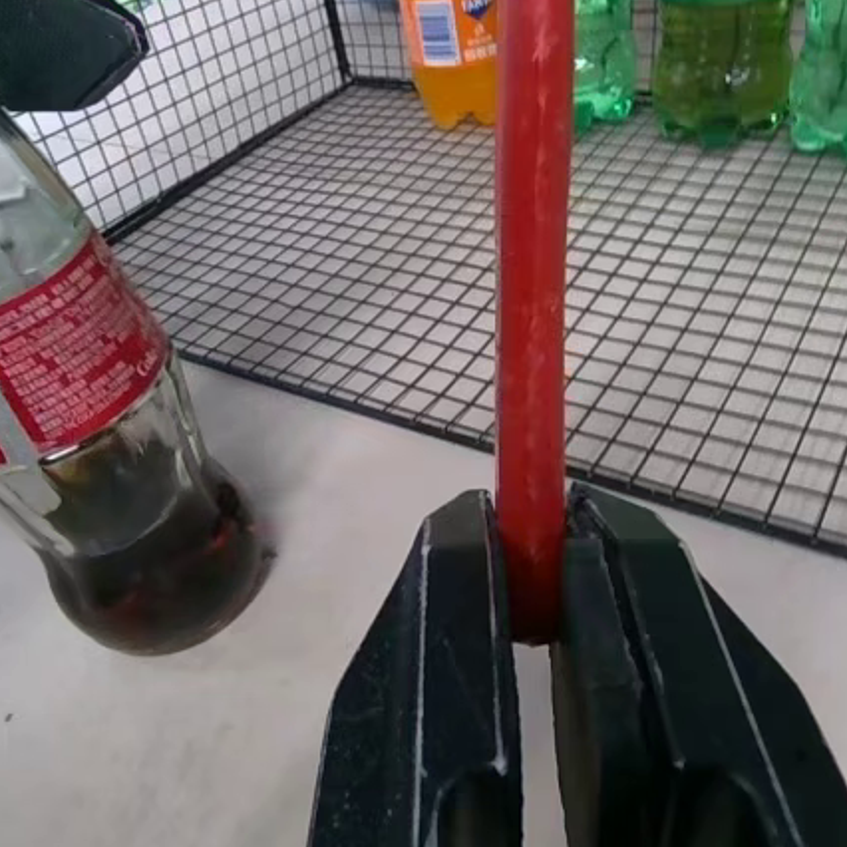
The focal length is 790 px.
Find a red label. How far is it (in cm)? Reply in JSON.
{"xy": [72, 352], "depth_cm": 16.6}
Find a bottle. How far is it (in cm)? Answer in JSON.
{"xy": [32, 374], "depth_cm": 16.3}
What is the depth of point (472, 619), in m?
0.069
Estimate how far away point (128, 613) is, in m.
0.204
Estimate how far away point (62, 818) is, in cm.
18.8
